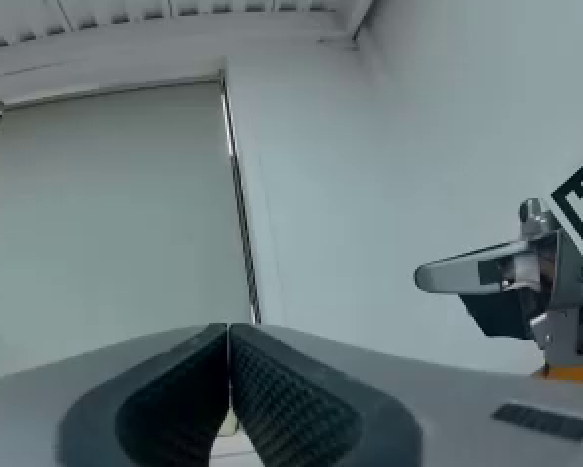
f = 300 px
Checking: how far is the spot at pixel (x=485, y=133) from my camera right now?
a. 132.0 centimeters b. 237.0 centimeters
a
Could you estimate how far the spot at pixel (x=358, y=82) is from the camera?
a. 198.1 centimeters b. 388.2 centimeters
a
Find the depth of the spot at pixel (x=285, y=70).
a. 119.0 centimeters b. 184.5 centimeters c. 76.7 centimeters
b
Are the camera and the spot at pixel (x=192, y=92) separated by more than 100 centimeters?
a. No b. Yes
b
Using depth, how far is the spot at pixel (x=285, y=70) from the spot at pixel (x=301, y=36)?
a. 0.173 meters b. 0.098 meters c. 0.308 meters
c
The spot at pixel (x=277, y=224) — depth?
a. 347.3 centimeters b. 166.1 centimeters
b
